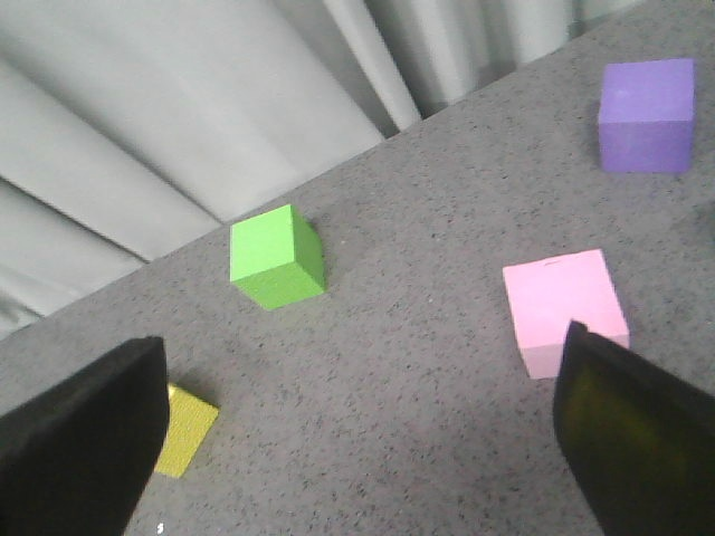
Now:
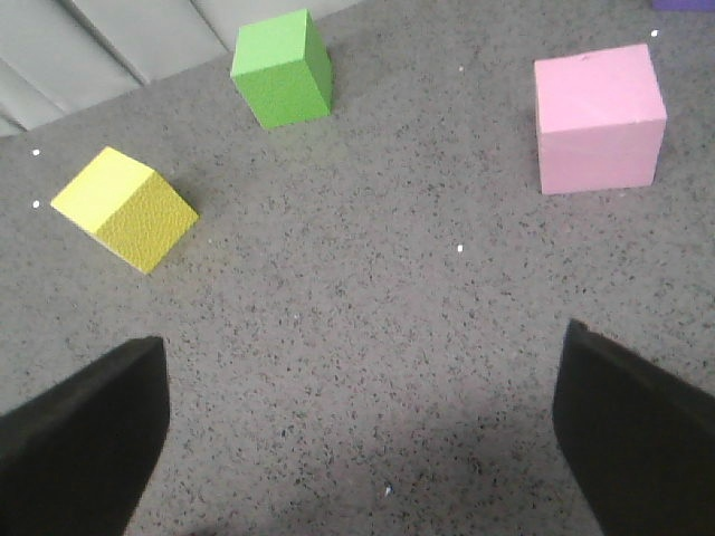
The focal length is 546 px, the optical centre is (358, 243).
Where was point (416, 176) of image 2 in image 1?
[413, 360]
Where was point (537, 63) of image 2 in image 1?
[506, 268]
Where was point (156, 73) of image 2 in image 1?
[158, 253]
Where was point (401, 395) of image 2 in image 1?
out of view
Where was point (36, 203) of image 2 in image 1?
hidden
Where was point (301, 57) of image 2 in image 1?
[291, 260]
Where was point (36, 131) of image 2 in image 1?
[52, 318]
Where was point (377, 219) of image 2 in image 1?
[384, 408]
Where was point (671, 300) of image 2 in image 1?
hidden
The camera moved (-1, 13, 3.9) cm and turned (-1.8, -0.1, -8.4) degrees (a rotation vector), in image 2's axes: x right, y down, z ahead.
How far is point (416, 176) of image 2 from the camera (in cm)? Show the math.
In image 1: (413, 360)
Lens distortion: small
With the camera's turn undone = (413, 360) rotated by (1.8, 0.1, 8.4) degrees = (397, 349)
Parallax in y = 349 - 176 = 173 px
Pixels from centre = 349 - 243 = 106 px
Depth = (focal length × move down - pixels from centre × move ahead) / parallax = (546 × 13 - 106 × 3.9) / 173 = (7098 - 413.4) / 173 = 6684.6 / 173 = 38.6 cm
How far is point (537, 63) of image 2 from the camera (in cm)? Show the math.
In image 1: (506, 268)
Lens distortion: small
With the camera's turn undone = (506, 268) rotated by (1.8, 0.1, 8.4) degrees = (503, 272)
Parallax in y = 272 - 63 = 209 px
Pixels from centre = 272 - 243 = 29 px
Depth = (focal length × move down - pixels from centre × move ahead) / parallax = (546 × 13 - 29 × 3.9) / 209 = (7098 - 113.1) / 209 = 6984.9 / 209 = 33.4 cm
